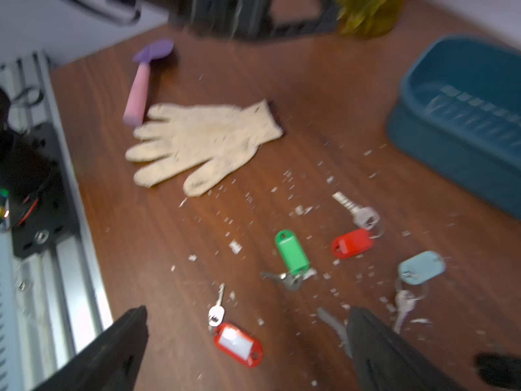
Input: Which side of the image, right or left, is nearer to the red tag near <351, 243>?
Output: right
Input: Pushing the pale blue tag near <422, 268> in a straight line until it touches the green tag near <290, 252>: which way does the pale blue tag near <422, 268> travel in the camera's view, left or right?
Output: left
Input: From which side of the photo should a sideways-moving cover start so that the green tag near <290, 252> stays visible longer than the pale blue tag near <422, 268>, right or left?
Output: right
